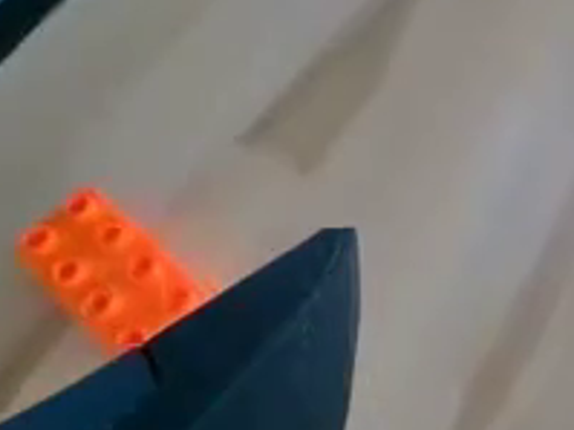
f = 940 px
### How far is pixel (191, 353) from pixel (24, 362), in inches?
9.8 inches

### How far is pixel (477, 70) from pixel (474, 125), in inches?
1.0 inches

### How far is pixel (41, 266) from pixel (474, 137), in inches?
5.7 inches

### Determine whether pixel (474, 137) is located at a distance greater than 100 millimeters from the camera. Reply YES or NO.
YES

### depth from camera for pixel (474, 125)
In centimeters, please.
32.8 centimeters

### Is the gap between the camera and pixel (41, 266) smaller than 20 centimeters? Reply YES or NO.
NO

